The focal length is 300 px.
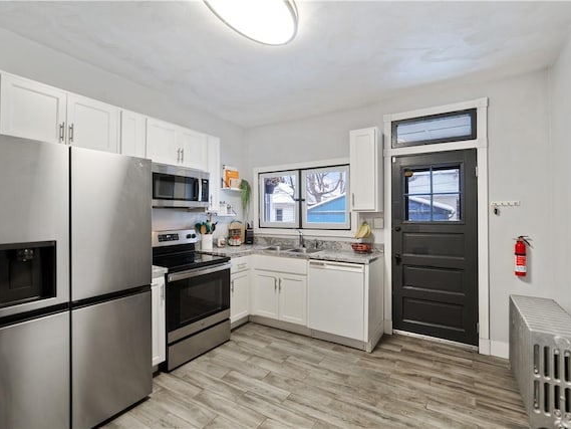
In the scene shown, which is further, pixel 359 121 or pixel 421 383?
pixel 359 121

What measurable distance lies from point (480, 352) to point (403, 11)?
3043 mm

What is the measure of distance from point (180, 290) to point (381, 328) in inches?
87.5

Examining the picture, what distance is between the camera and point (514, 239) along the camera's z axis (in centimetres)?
278

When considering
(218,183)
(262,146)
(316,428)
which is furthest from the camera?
(262,146)

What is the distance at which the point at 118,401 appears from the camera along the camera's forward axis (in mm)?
1974

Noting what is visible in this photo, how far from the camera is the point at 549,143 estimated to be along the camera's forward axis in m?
2.64

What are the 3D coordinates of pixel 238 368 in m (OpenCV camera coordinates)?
(-0.42, 1.35, 2.61)

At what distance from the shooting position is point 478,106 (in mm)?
2908

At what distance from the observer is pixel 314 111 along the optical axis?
3.77 m

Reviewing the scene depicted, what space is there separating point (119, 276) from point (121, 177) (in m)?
0.67

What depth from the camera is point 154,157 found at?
2.86 m

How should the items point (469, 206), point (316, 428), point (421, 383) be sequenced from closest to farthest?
1. point (316, 428)
2. point (421, 383)
3. point (469, 206)

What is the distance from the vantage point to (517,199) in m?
2.77

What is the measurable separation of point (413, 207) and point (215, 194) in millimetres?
2279

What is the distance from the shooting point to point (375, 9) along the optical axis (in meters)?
1.89

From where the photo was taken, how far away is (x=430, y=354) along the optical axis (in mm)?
2868

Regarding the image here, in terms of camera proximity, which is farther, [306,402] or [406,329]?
[406,329]

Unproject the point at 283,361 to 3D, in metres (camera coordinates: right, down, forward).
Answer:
(-0.02, 1.36, 2.76)

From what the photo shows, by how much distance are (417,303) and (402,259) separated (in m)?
0.50

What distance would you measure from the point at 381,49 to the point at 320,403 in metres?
2.73

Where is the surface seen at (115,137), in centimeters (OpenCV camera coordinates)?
(-146, -66, 255)

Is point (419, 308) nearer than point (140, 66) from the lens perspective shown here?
No
